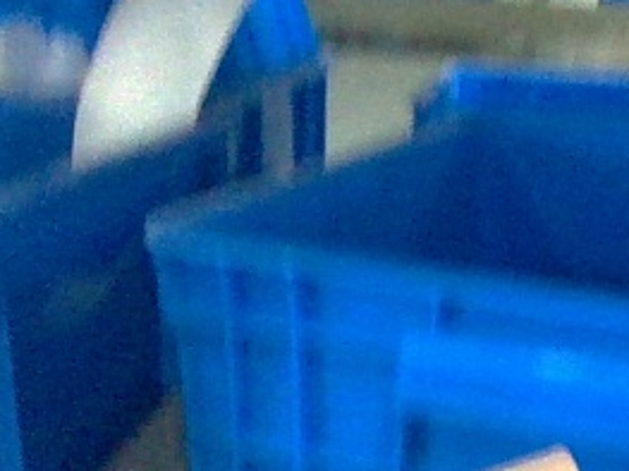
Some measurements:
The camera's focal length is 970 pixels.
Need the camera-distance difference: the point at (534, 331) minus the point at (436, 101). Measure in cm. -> -57.4 cm
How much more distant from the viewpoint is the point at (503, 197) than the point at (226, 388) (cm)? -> 35.7 cm
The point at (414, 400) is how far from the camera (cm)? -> 31.2 cm
